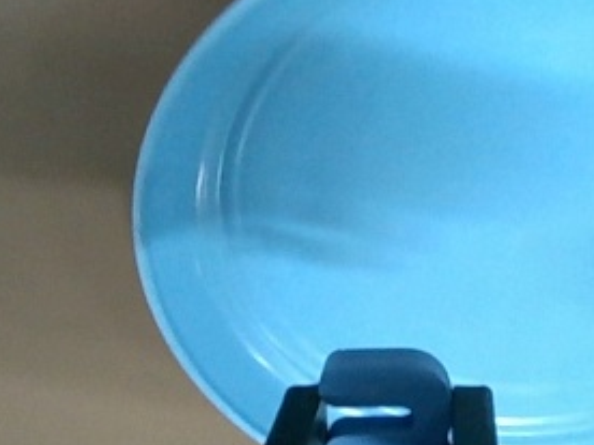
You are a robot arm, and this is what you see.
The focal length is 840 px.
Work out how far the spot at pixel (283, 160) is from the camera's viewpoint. Somewhere near 21.6 cm.
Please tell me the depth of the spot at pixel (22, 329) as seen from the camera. 28.3 cm from the camera.
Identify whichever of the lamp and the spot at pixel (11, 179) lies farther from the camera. I don't see any lamp in this image.
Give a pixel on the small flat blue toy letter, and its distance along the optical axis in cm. (388, 443), 15.2 cm
